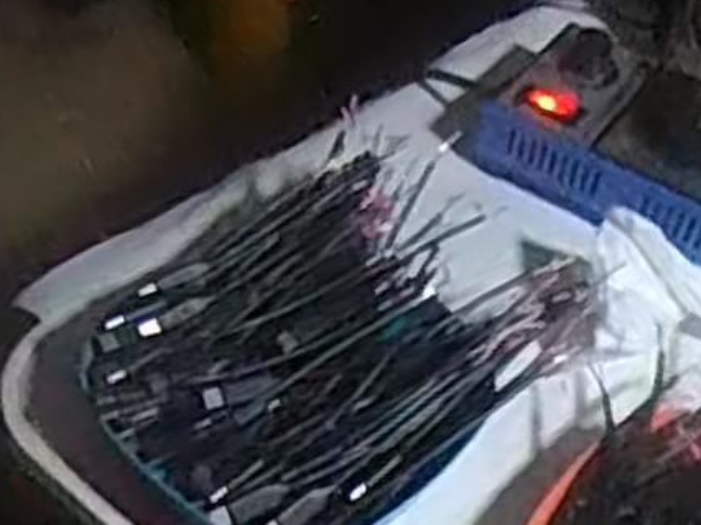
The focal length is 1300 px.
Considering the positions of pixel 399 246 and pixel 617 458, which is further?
pixel 399 246

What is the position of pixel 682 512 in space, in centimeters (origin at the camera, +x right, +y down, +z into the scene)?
(11.9, 9.0, 46.7)

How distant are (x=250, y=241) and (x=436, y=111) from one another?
170mm

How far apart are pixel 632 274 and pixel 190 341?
0.183m

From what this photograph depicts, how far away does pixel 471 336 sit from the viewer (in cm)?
50.7

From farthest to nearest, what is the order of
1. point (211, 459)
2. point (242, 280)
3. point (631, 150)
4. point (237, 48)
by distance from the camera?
point (237, 48) > point (631, 150) > point (242, 280) > point (211, 459)

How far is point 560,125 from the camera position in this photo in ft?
1.988

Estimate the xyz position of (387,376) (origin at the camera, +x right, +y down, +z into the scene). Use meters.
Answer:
(0.014, 0.043, 0.495)

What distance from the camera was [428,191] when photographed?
1.813ft

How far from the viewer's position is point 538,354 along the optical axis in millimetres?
498

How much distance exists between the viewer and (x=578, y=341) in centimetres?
50.4

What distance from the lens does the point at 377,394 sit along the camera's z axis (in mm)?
490

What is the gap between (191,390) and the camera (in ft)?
1.567

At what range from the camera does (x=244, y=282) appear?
513 millimetres

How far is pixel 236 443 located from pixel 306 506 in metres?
0.034

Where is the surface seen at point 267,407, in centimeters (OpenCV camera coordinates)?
(-3.1, 5.3, 48.1)

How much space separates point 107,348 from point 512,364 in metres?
0.153

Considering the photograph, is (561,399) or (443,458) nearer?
(443,458)

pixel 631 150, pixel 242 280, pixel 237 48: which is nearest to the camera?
pixel 242 280

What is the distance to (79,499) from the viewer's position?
486mm

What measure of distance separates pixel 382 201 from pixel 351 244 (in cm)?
2.5

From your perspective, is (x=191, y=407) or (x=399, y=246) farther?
(x=399, y=246)

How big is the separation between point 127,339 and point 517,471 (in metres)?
0.158
